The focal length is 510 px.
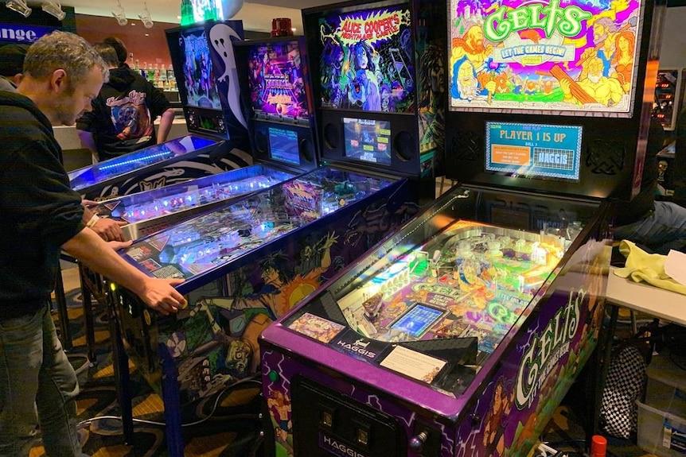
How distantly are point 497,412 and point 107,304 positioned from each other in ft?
4.97

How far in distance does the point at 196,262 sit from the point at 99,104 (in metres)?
2.30

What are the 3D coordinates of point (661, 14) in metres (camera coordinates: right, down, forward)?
(0.96, -0.64, 1.52)

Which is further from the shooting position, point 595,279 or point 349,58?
point 349,58

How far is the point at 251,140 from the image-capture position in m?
3.22

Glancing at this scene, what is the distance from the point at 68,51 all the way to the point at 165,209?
1148 millimetres

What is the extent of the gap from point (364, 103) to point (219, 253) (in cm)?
97

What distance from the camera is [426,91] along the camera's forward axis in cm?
211

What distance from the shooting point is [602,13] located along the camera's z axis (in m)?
1.55

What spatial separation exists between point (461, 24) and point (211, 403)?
2.03m

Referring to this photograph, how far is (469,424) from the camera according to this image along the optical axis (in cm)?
108

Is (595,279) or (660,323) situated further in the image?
(660,323)

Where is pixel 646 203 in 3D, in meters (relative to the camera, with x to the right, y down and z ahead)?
(1.49, -0.12, 2.48)

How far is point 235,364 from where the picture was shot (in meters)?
1.95

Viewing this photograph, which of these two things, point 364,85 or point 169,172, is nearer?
point 364,85

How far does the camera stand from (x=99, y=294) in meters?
2.19

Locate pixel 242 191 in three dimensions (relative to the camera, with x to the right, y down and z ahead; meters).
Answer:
(-0.57, -0.21, 2.88)

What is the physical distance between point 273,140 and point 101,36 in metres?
6.16

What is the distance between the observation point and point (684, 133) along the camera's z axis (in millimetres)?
3113

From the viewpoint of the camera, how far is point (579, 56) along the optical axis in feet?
5.36

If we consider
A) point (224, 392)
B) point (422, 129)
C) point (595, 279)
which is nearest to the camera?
point (595, 279)

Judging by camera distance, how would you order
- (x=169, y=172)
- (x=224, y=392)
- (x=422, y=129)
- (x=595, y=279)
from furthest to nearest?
1. (x=169, y=172)
2. (x=224, y=392)
3. (x=422, y=129)
4. (x=595, y=279)

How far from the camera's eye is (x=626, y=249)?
217 centimetres
